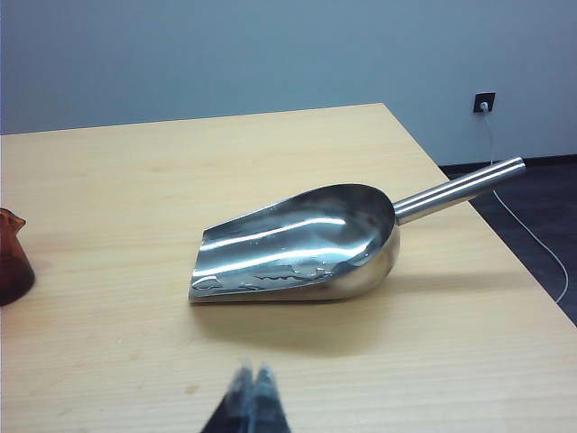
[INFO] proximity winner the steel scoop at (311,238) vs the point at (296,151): steel scoop at (311,238)
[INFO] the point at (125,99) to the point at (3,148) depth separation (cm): 109
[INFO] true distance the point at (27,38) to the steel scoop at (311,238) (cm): 173
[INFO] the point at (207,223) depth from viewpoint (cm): 41
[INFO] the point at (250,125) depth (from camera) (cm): 65
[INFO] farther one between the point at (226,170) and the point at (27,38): point at (27,38)
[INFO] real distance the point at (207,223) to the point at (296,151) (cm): 19
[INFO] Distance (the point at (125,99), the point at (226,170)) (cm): 141
